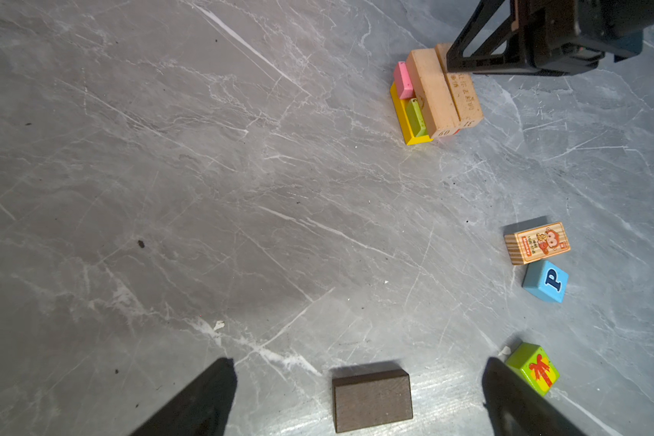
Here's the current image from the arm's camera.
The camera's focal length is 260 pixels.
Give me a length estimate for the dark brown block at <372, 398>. About 5.9 centimeters.
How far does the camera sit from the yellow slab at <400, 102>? About 25.8 centimeters.
